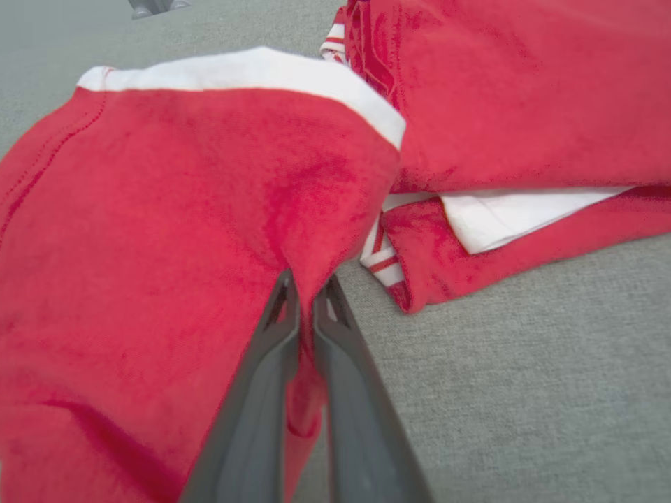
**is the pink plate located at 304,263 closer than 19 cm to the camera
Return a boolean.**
not in the image

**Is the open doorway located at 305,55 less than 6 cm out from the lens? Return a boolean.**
not in this picture

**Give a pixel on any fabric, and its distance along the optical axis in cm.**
124,244, 12.4 cm

